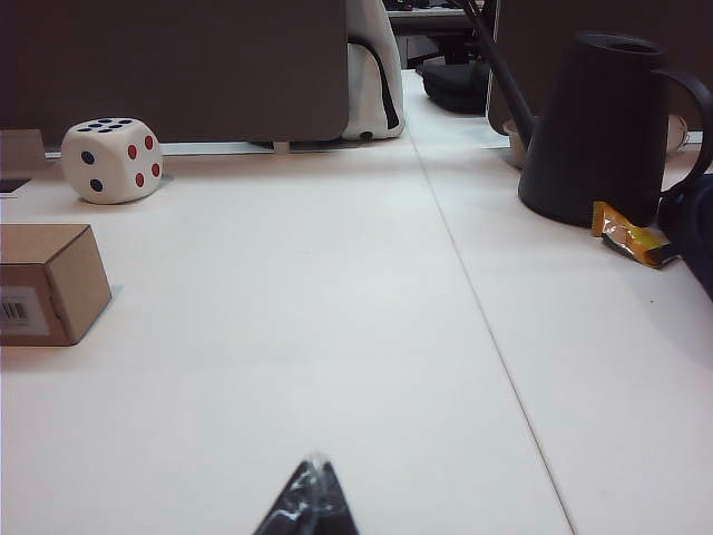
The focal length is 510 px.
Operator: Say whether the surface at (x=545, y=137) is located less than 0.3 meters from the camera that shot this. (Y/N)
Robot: N
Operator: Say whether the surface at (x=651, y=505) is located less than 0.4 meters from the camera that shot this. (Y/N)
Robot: Y
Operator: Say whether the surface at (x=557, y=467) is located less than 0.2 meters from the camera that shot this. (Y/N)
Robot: N
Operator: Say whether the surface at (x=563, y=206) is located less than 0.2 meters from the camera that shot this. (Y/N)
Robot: N
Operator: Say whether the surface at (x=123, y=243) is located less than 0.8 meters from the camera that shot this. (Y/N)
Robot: Y
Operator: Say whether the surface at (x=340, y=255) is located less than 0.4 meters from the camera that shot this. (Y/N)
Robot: N
